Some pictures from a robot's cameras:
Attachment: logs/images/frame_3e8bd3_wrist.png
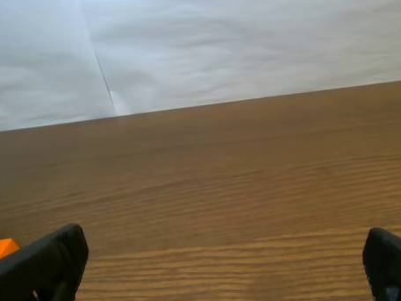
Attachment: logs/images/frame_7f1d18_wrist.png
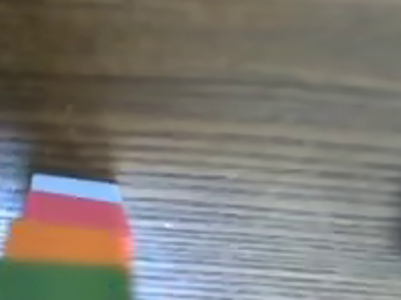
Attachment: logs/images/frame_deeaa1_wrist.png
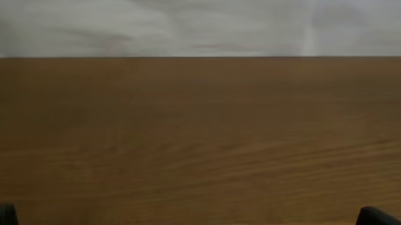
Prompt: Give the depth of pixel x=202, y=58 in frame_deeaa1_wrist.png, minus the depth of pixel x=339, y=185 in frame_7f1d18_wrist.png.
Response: 16.7 in

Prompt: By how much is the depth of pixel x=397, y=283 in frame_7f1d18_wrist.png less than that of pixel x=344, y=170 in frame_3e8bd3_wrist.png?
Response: 6.0 in

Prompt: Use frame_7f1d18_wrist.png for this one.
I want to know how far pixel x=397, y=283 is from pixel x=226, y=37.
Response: 3.8 in

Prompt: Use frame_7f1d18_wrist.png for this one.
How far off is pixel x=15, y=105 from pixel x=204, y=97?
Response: 2.1 in

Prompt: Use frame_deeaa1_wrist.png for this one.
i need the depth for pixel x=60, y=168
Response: 14.6 in

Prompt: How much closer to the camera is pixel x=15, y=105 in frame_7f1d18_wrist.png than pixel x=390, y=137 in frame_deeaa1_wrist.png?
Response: 10.1 in

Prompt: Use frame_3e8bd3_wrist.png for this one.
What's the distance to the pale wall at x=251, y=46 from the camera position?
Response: 22.3 in

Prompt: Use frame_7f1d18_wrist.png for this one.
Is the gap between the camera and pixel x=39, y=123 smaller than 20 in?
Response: yes

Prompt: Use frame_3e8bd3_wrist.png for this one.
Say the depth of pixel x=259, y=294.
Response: 10.0 in

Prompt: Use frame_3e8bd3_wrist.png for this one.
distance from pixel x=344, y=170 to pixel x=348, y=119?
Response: 6.0 in

